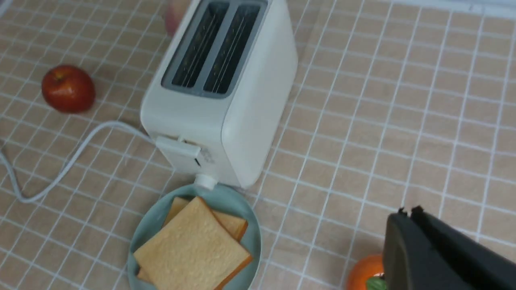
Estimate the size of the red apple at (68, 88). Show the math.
True size ≈ 8.1 cm
Edges: (68, 65), (68, 112)
Size in the image = 112 - 65 = 47 px
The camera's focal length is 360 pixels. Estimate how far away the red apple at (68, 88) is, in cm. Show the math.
Depth = focal length × true size / size in the image = 360 × 8.1 / 47 = 62.0 cm
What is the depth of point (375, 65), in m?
0.60
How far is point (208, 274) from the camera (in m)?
0.46
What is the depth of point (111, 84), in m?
0.69
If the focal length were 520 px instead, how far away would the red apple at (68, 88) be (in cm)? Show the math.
Depth = focal length × true size / size in the image = 520 × 8.1 / 47 = 89.6 cm
